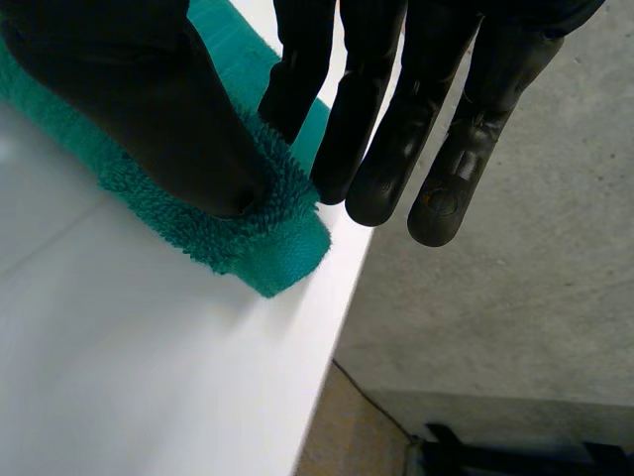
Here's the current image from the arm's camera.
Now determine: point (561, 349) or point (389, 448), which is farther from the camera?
Point (389, 448).
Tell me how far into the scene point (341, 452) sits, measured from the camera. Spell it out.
Forty-five inches.
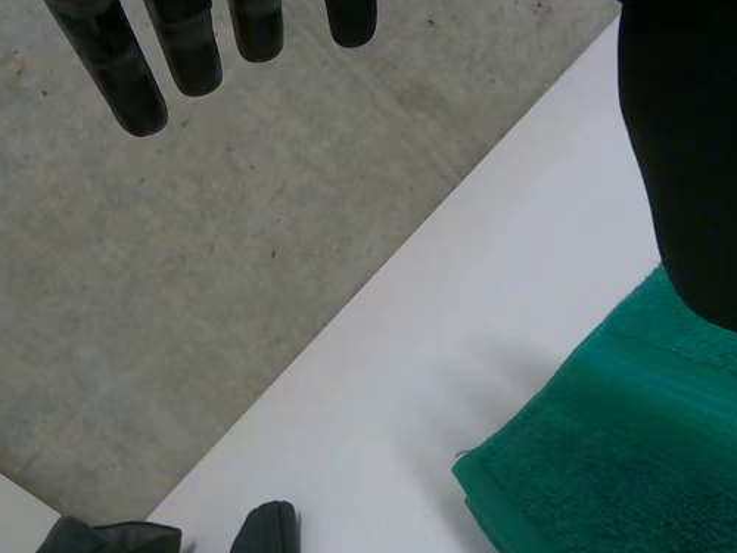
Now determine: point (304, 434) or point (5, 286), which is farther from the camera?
Point (5, 286).
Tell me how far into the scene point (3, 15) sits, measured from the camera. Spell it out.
Twenty-one inches.
